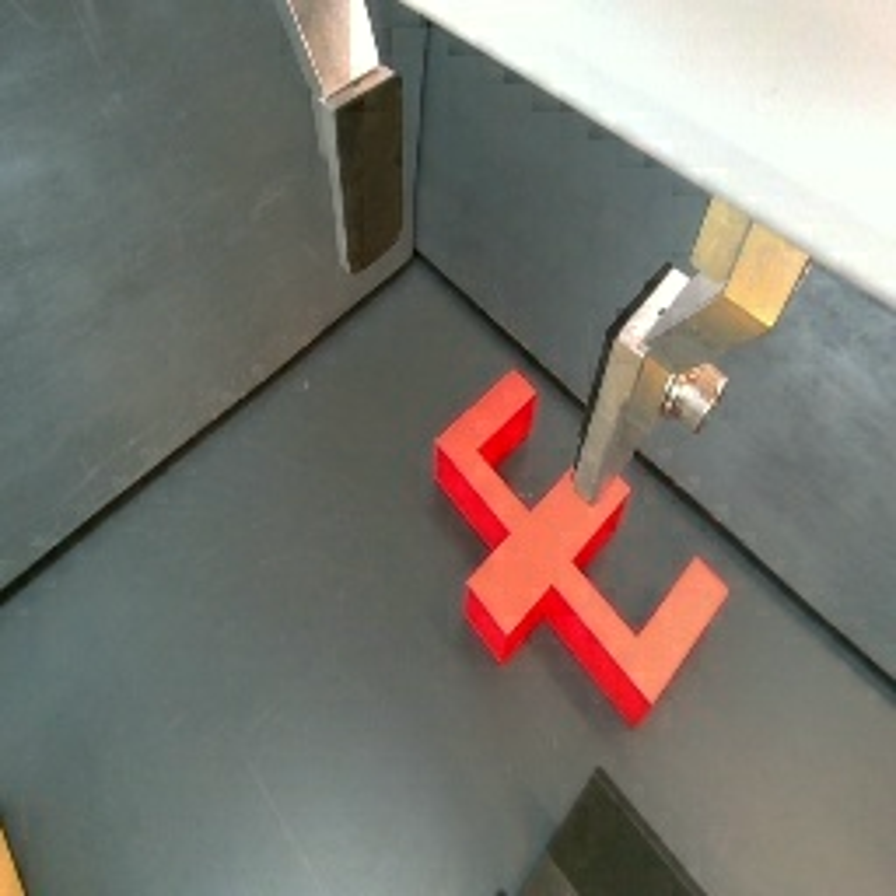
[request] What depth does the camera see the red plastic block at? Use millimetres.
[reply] 284
